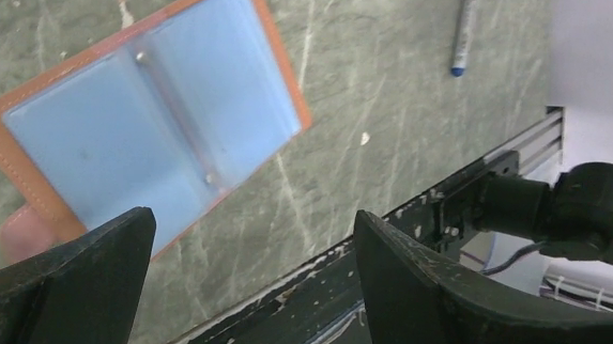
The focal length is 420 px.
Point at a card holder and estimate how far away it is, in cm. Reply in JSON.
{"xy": [157, 120], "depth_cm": 20.5}
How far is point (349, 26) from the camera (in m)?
0.30
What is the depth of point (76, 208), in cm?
18.5
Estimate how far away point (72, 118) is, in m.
0.18
